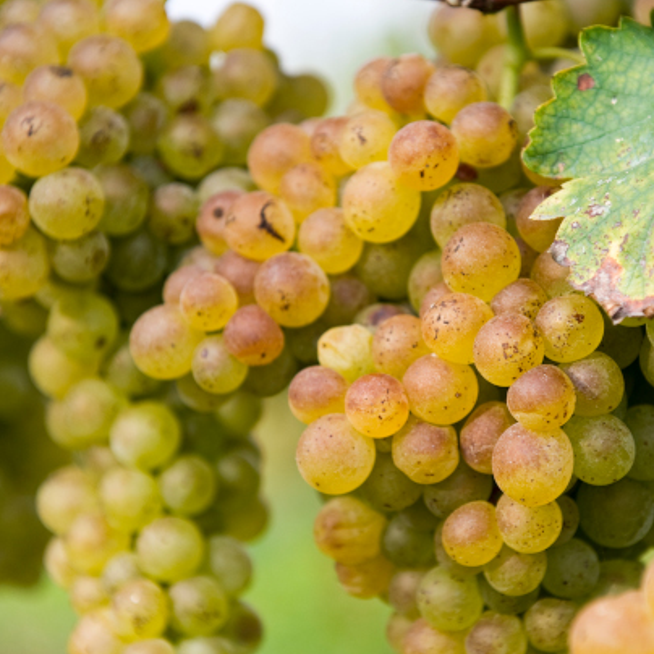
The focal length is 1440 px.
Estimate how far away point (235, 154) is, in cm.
29.3
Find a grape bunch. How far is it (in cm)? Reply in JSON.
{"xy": [93, 290], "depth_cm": 28.7}
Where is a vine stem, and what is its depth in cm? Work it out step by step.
Location: (513, 59)
Endpoints: (509, 110), (518, 7)
Span in pixels = √((518 - 509)² + (110 - 7)²) = 103 px
Real span ≈ 2.0 cm
Distance from the camera = focal length × real span / span in pixels = 1440 × 2.0 / 103 = 28.0 cm
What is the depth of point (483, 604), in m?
0.251
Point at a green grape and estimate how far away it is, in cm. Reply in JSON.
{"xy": [619, 641], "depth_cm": 21.0}
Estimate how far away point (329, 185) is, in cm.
26.9
